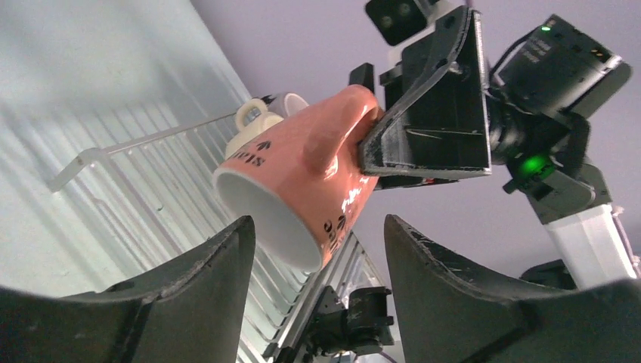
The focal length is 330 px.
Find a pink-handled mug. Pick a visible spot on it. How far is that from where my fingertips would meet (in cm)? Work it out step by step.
Where the fingertips would meet: pixel (318, 221), depth ≈ 14.9 cm
Pink-handled mug: pixel (290, 181), depth ≈ 13.2 cm
Ahead = object depth - fingertip depth = 13.2 - 14.9 = -1.7 cm
Right of the fingertips ≈ -1.1 cm
Down from the fingertips ≈ -1.8 cm
Total distance = sqrt(ahead^2 + right^2 + down^2) = sqrt((-1.7)^2 + (-1.1)^2 + (-1.8)^2) = 2.7 cm
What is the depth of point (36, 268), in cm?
29.7
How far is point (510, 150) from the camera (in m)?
0.260
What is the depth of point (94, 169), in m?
0.378
